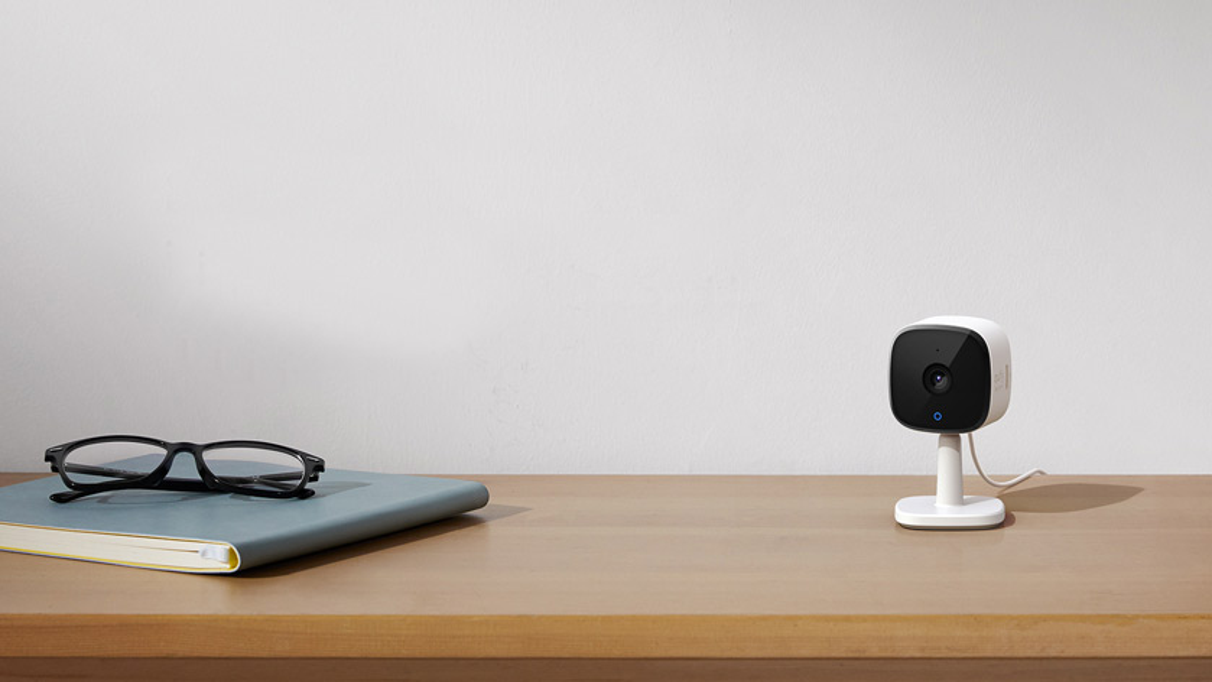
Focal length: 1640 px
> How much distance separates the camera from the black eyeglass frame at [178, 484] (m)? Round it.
0.83 meters
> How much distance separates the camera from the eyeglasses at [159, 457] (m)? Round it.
0.91 meters
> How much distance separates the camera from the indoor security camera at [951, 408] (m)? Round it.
0.80 meters
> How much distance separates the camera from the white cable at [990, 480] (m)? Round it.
0.89 meters
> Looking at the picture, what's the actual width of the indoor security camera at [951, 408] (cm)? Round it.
6 centimeters
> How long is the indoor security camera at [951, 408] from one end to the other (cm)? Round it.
10 centimeters
